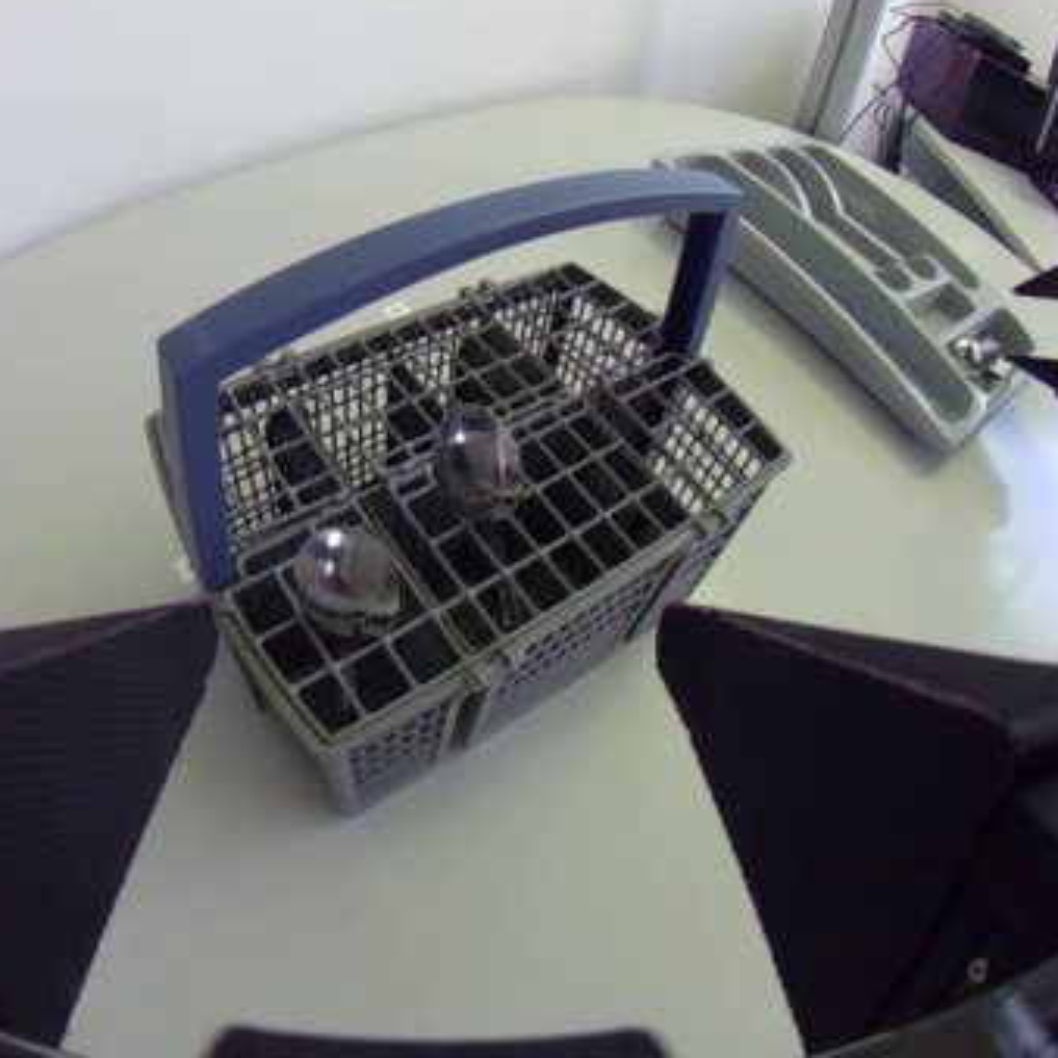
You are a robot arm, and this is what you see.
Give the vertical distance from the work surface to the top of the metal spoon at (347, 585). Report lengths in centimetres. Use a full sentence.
The top of the metal spoon at (347, 585) is 13.5 cm above the work surface.

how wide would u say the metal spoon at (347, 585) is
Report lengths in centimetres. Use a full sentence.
The width of the metal spoon at (347, 585) is 3.0 cm.

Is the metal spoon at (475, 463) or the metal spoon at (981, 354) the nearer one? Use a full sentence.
In the depth comparison of the metal spoon at (475, 463) and the metal spoon at (981, 354), the closer one is the metal spoon at (475, 463).

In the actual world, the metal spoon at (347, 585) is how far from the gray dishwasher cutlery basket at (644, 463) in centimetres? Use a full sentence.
A string stretched from the metal spoon at (347, 585) to the gray dishwasher cutlery basket at (644, 463) would measure 12.2 cm.

